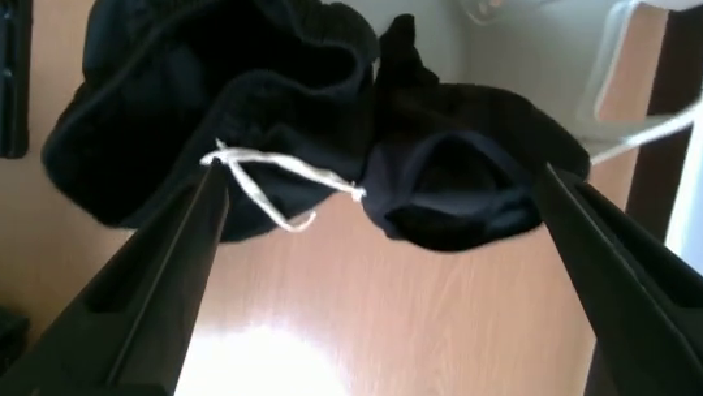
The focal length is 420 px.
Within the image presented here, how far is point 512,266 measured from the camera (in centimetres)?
73.7

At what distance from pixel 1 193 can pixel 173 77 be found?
0.521 meters

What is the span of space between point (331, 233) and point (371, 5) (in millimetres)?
354

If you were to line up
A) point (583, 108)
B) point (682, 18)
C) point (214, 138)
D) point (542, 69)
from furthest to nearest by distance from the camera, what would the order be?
1. point (682, 18)
2. point (542, 69)
3. point (583, 108)
4. point (214, 138)

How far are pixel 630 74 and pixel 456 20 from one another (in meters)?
0.341

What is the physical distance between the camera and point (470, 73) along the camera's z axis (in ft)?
1.995

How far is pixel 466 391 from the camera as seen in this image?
2.469ft

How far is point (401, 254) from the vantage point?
0.710m

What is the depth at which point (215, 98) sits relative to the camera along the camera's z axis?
301mm

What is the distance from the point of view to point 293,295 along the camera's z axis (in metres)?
0.695

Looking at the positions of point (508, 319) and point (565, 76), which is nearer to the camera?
point (565, 76)

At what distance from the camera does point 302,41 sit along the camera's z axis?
0.283 metres

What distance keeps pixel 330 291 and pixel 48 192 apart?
0.458 meters

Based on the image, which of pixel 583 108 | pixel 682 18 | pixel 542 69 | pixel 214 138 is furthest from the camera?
pixel 682 18

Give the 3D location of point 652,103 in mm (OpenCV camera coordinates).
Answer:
(525, -165, 735)

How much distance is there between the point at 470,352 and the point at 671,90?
22.32 inches

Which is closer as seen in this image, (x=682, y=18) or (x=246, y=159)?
(x=246, y=159)

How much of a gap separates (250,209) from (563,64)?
370 mm

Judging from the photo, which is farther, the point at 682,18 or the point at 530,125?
the point at 682,18

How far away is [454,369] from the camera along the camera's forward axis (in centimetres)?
74.5

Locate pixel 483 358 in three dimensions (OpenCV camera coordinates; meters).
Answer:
(0.233, 0.285, 0.750)

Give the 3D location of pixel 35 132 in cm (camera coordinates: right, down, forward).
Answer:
(-46.5, -9.7, 61.4)

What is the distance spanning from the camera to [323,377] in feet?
2.343
